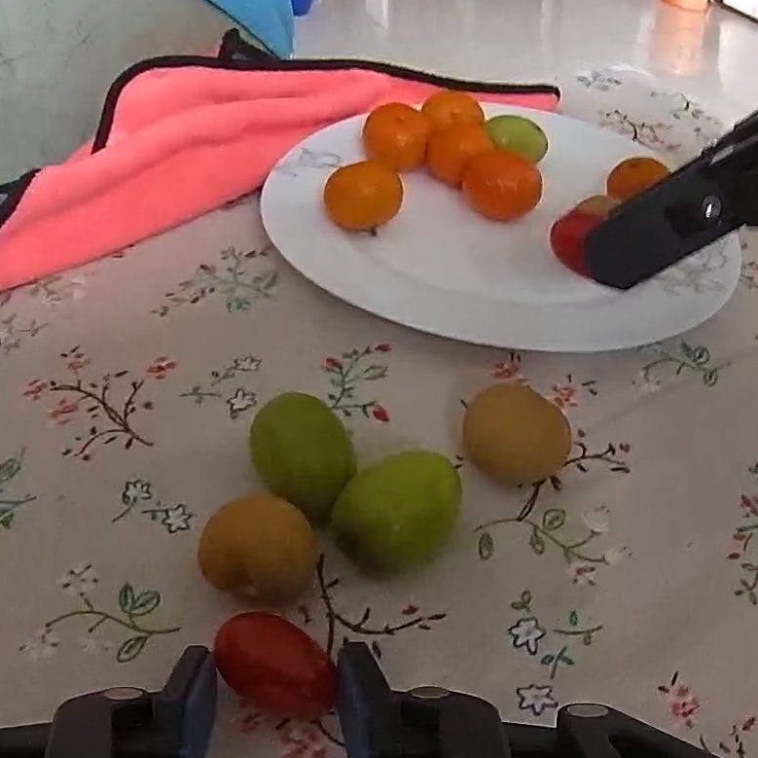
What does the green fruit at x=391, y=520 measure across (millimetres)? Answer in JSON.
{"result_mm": 35}
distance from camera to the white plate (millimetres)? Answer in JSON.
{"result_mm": 261}
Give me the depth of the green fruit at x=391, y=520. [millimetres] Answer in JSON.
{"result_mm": 174}
